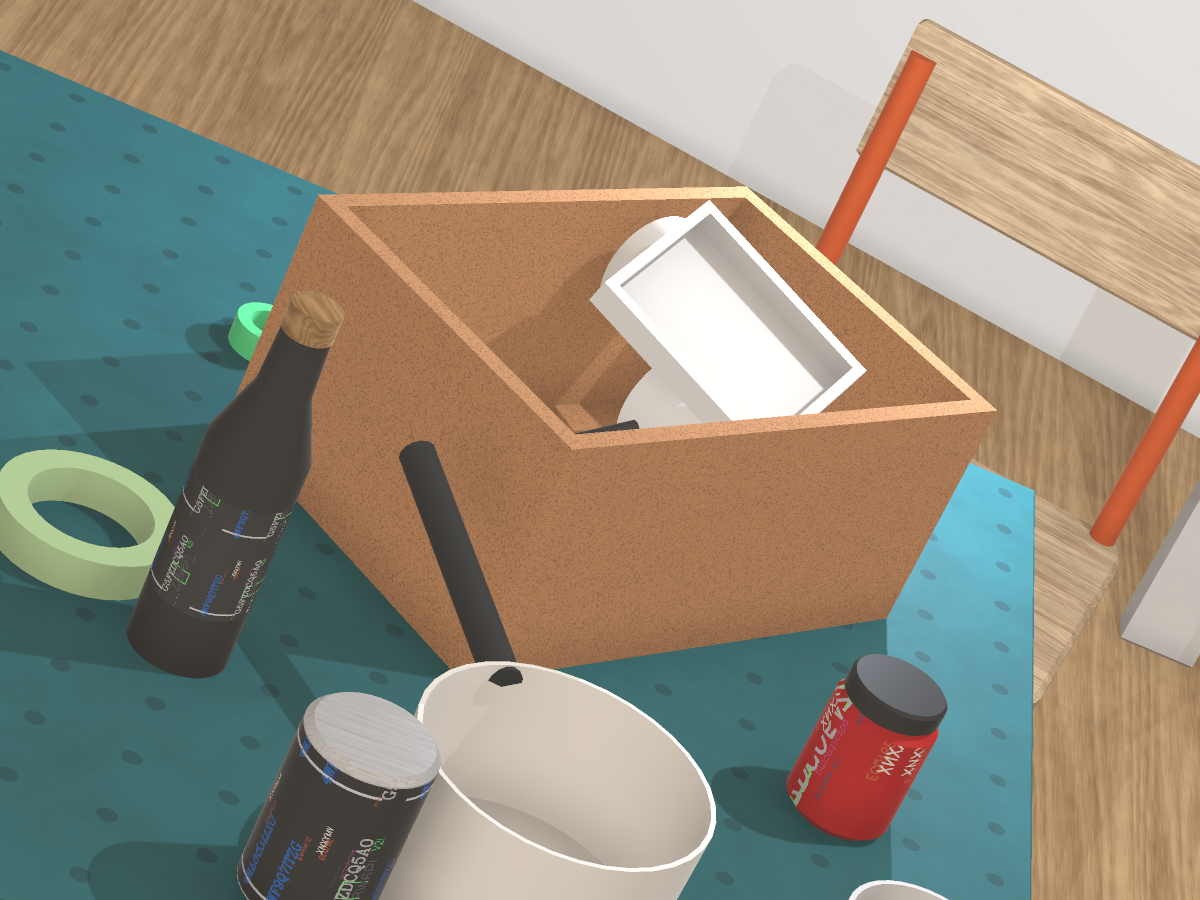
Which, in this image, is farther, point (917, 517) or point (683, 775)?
point (917, 517)

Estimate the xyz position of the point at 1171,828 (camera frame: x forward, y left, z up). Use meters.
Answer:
(4.070, -0.663, -0.439)

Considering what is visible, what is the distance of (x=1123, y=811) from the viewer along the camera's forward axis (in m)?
4.059

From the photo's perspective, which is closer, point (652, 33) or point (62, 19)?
point (62, 19)

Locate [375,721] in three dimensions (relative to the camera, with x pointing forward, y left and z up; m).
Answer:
(1.783, 0.114, -0.138)

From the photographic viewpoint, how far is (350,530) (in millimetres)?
2116

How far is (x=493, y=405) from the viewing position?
6.625ft

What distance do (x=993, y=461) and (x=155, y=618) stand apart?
2.871 m

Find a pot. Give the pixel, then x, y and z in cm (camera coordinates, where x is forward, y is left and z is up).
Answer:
(538, 763), at (194.6, 3.4, -17.4)

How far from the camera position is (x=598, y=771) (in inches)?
76.33

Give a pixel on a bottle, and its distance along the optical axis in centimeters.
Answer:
[235, 503], 189.1 centimeters

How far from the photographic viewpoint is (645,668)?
214.7cm

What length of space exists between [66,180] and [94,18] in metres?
2.424

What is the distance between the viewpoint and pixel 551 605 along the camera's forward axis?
206.1cm

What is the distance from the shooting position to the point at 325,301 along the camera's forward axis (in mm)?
1873

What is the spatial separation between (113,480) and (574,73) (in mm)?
3201

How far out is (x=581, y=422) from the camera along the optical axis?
7.790ft

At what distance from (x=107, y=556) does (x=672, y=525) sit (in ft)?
1.118

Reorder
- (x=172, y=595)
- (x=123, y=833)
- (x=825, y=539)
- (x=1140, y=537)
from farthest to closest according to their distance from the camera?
(x=1140, y=537)
(x=825, y=539)
(x=172, y=595)
(x=123, y=833)
